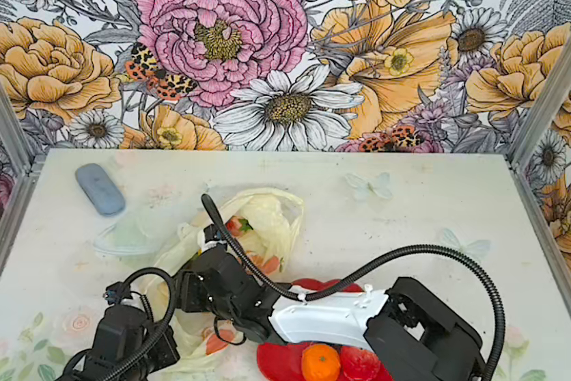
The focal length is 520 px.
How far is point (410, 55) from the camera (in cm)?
107.2
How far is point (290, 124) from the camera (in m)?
1.210
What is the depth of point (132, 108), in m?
1.180
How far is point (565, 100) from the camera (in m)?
1.109
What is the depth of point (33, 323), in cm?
97.0
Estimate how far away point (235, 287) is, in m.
0.754
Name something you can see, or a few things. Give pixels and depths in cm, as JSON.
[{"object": "fake orange", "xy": [321, 364], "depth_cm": 86.6}, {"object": "blue-grey eraser block", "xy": [93, 179], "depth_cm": 115.6}]
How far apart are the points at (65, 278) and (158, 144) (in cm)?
39.8
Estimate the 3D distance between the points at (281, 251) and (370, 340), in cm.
46.4
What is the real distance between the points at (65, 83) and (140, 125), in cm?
18.3
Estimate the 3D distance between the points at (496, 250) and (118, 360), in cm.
80.2
